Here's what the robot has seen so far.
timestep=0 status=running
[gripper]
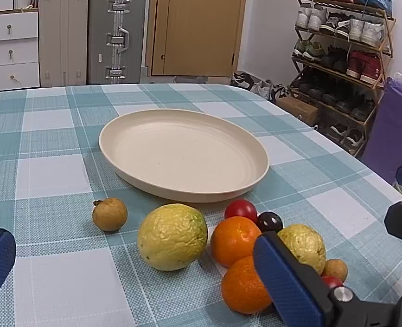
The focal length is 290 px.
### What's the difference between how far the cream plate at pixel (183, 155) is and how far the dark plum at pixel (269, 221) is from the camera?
131 mm

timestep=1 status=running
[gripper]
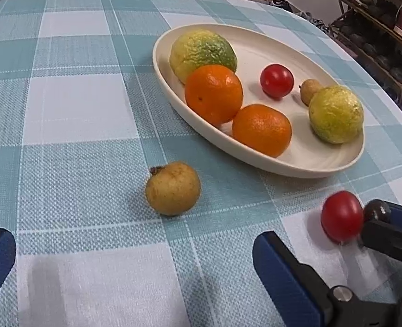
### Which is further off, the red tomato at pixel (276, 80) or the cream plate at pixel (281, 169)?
the red tomato

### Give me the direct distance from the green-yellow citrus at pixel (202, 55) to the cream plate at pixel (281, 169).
122 mm

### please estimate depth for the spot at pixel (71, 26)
330 mm

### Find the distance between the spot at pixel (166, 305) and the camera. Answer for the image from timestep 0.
221 mm

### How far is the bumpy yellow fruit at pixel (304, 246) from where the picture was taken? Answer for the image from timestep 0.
233 mm

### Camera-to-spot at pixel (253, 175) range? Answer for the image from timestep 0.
399 mm

